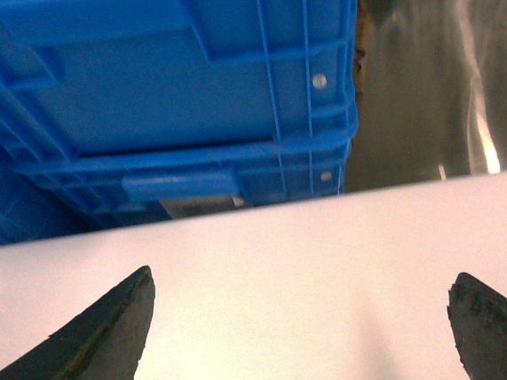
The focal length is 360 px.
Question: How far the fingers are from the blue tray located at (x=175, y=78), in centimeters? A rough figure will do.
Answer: 20 cm

